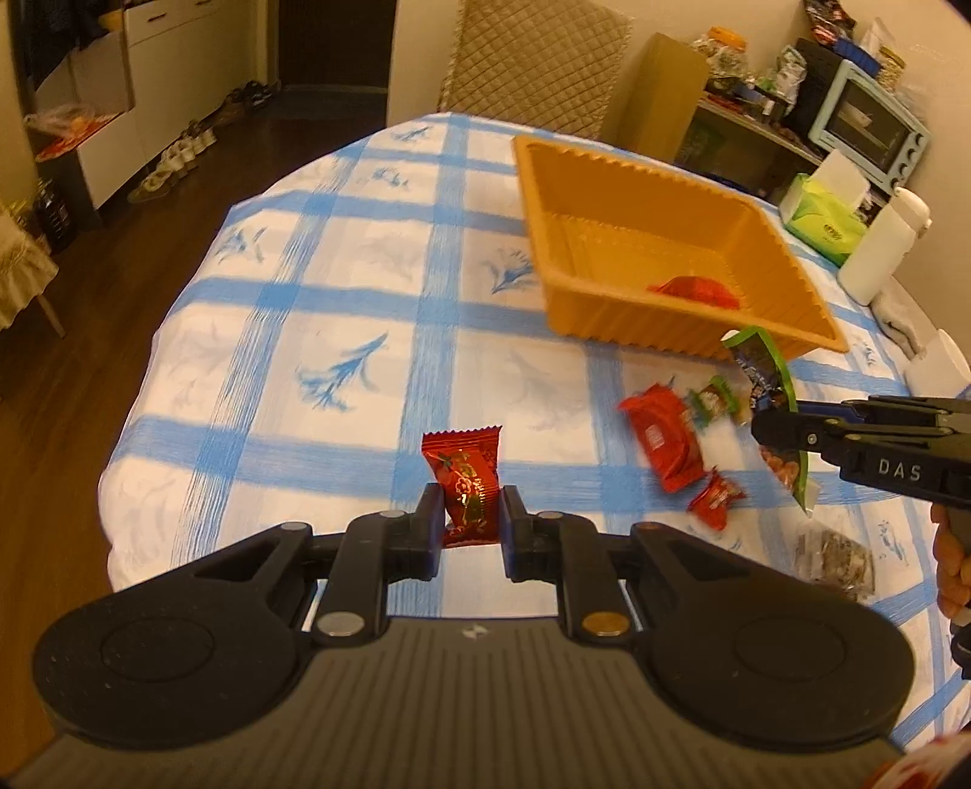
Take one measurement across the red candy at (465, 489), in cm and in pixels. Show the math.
Actual size ≈ 4.1 cm
Opposite edges: (460, 430), (470, 544)
Size in the image = sqrt((470 - 460)^2 + (544 - 430)^2) = 114 px
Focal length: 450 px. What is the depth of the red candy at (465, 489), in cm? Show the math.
Depth = focal length * actual size / size in the image = 450 * 4.1 / 114 = 16.2 cm
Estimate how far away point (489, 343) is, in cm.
29.5
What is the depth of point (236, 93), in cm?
202.2
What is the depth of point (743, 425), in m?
0.287
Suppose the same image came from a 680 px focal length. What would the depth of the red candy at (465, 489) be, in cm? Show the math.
Depth = focal length * actual size / size in the image = 680 * 4.1 / 114 = 24.5 cm
